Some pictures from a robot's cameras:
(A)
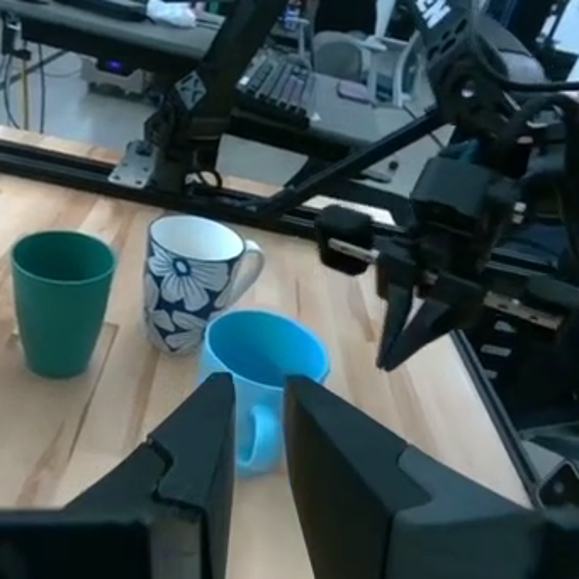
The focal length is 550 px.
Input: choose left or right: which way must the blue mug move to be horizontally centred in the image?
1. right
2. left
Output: 1
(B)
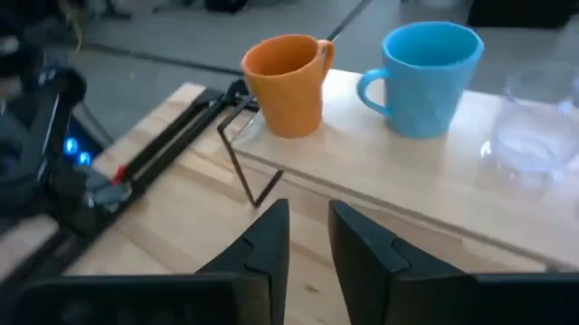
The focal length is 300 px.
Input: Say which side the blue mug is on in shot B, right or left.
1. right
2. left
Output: 1
